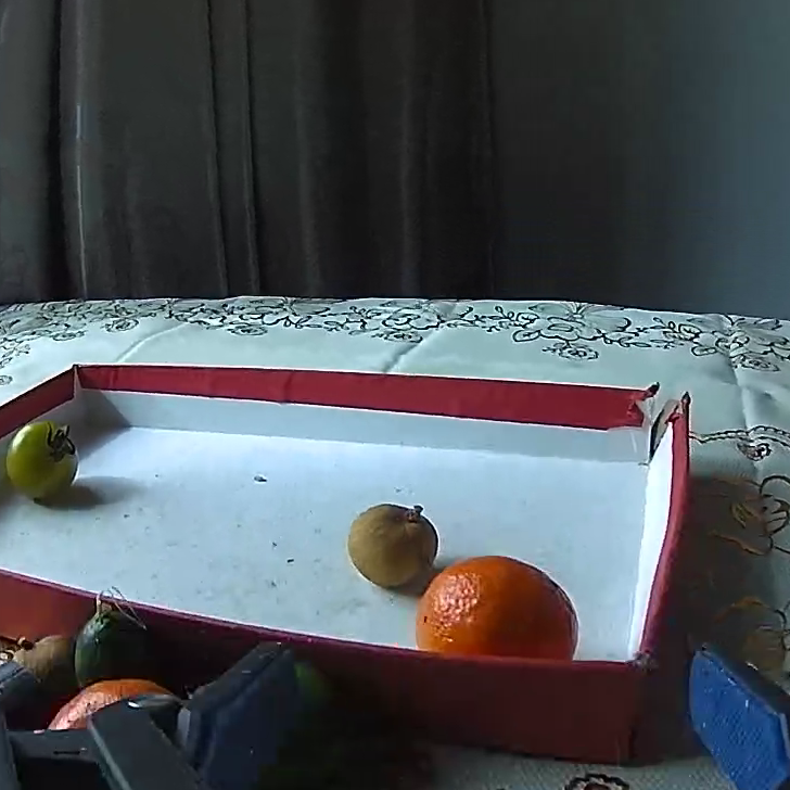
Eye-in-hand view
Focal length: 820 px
camera-relative depth of the small green fruit at x=110, y=649 versus the green tomato at x=42, y=459: farther or closer?
A) farther
B) closer
Answer: B) closer
State whether the small green fruit at x=110, y=649 lies to the right or left of the orange at x=498, y=609 as seen in the image.
A) left
B) right
Answer: A) left
Should the green tomato at x=42, y=459 be slid right or left to be centred horizontally, assuming the camera doesn't move?
A) left
B) right
Answer: B) right
In the wrist camera image, does the green tomato at x=42, y=459 need to be moved right or left to be at the brown longan at x=392, y=544?
A) right
B) left
Answer: A) right
